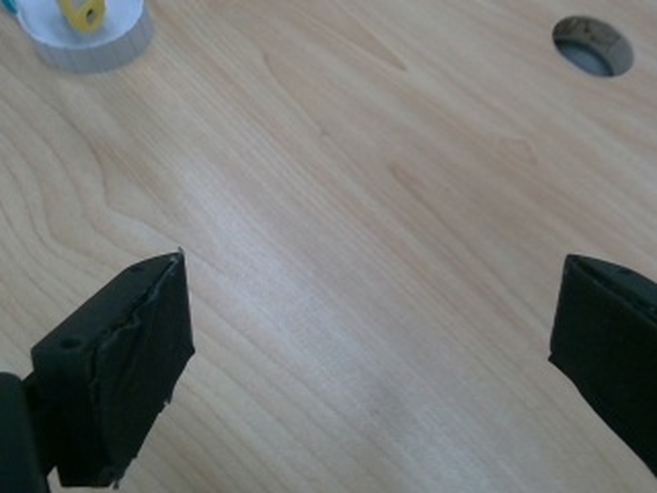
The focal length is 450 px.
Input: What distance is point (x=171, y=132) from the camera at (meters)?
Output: 0.209 meters or so.
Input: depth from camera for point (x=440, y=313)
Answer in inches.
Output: It's about 7.4 inches away.
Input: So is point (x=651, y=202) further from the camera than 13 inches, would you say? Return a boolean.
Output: False
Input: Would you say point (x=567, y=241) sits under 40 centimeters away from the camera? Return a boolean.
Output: True
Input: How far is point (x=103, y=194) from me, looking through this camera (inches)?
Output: It's roughly 7.6 inches from the lens.
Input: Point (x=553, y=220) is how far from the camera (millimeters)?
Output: About 212 millimeters from the camera.
